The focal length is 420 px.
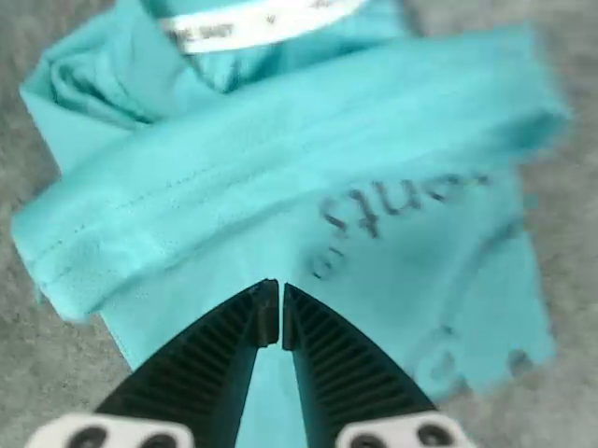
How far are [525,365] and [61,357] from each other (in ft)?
0.637

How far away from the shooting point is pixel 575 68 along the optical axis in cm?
13.3

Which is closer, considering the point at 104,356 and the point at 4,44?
the point at 4,44

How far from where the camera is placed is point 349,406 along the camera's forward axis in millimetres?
84

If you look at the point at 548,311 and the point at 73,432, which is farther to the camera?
the point at 548,311

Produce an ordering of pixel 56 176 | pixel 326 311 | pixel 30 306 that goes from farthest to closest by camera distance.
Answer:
1. pixel 30 306
2. pixel 56 176
3. pixel 326 311

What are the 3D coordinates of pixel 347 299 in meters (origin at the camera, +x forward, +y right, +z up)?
(0.149, 0.014, -0.026)

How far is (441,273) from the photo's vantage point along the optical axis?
0.149 metres

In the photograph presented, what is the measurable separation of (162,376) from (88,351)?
0.107 meters

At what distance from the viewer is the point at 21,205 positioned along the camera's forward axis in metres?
0.149

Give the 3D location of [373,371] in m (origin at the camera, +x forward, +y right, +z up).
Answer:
(0.093, 0.014, -0.032)

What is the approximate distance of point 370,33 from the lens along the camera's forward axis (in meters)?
0.125

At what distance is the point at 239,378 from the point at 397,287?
71 mm

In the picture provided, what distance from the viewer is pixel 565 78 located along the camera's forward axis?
13.4cm

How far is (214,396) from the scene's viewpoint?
3.39 inches

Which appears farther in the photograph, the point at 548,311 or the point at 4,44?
the point at 548,311

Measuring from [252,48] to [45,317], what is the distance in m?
0.132

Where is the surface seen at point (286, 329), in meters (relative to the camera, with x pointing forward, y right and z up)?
(0.120, -0.006, -0.030)

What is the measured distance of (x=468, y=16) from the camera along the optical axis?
0.127m

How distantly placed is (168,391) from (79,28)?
110mm

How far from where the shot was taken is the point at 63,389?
0.183 m

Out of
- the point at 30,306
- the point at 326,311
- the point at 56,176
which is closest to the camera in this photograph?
the point at 326,311
